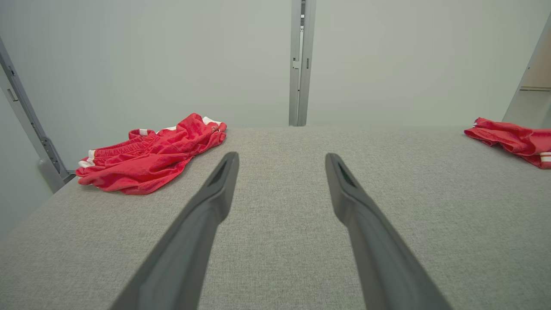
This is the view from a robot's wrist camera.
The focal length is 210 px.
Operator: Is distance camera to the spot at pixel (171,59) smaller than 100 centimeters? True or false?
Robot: true
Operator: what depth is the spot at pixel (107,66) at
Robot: 72.7 centimeters
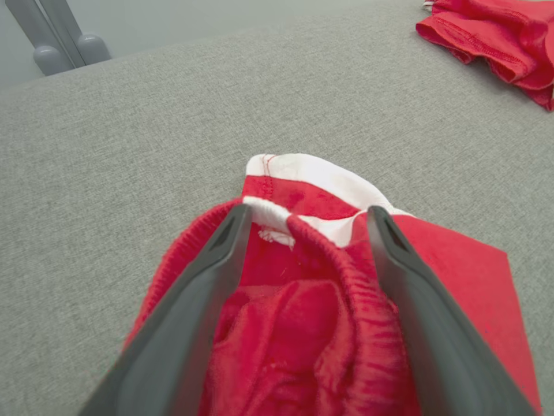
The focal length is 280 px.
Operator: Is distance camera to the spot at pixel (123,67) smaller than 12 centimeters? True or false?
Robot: false
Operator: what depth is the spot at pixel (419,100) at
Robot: 22.7 centimeters
